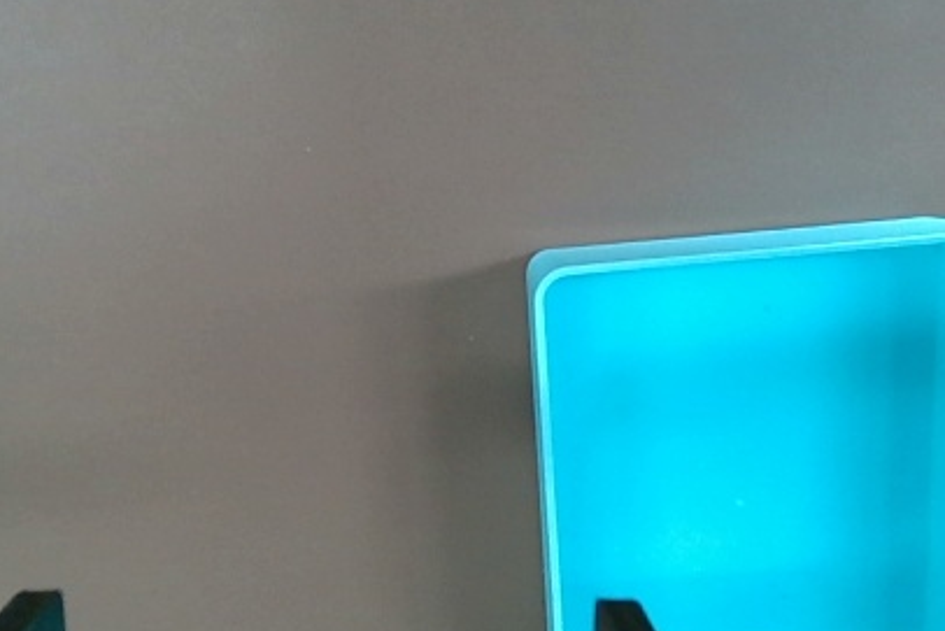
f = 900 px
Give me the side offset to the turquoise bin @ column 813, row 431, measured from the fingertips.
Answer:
The off-center distance of the turquoise bin @ column 813, row 431 from the gripper centerline is 9.7 inches right.
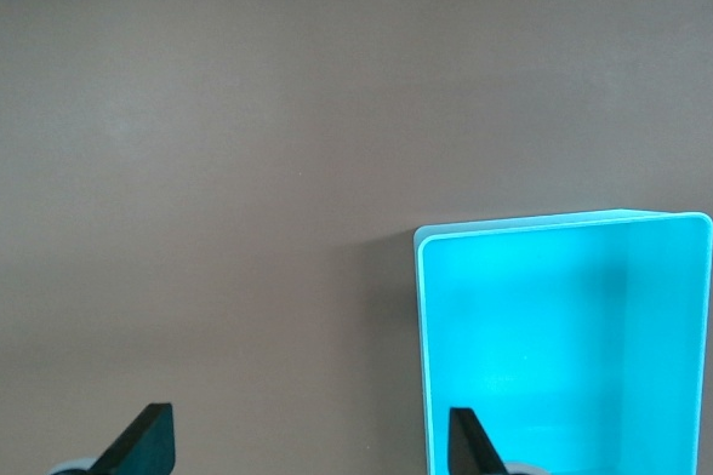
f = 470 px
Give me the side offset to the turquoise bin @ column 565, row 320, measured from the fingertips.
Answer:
The off-center distance of the turquoise bin @ column 565, row 320 from the gripper centerline is 9.9 inches right.
